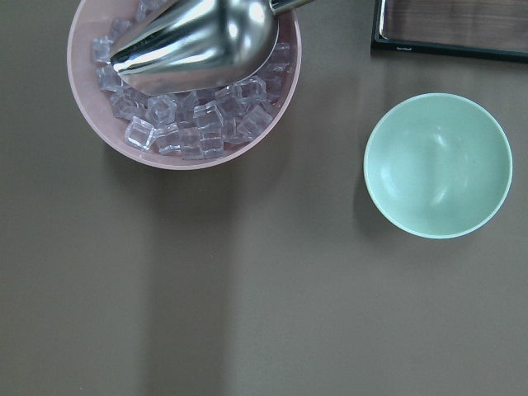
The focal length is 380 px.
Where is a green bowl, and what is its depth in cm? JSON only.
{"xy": [439, 164], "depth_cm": 40.1}
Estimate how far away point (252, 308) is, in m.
0.411
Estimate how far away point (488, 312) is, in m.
0.404
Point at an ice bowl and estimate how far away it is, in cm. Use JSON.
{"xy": [94, 16], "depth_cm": 34.3}
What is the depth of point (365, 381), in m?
0.405
